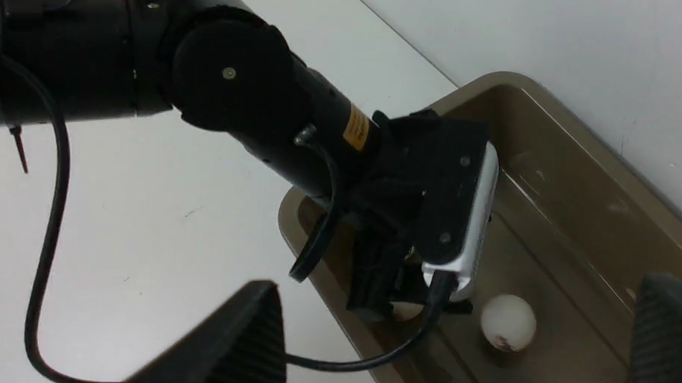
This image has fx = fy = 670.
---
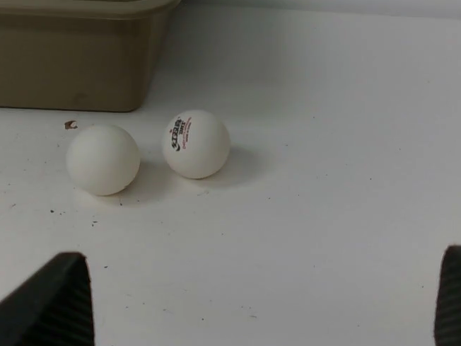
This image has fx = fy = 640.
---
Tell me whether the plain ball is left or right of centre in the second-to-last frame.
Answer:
right
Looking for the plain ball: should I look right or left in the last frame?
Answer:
left
